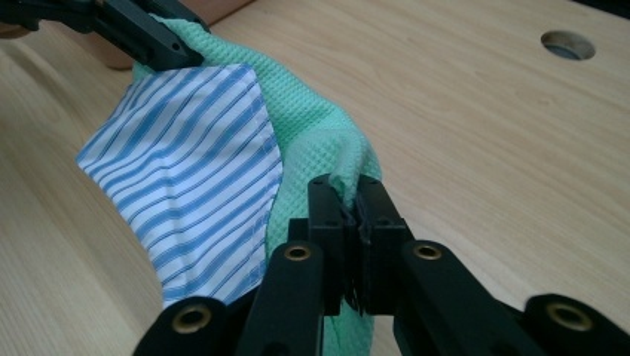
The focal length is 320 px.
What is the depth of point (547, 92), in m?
0.284
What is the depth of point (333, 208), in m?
0.082
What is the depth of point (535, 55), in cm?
31.4
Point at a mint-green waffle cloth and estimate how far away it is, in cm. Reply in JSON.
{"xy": [323, 141], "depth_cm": 11.0}
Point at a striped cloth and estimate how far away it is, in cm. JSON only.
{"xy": [180, 157], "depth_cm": 12.5}
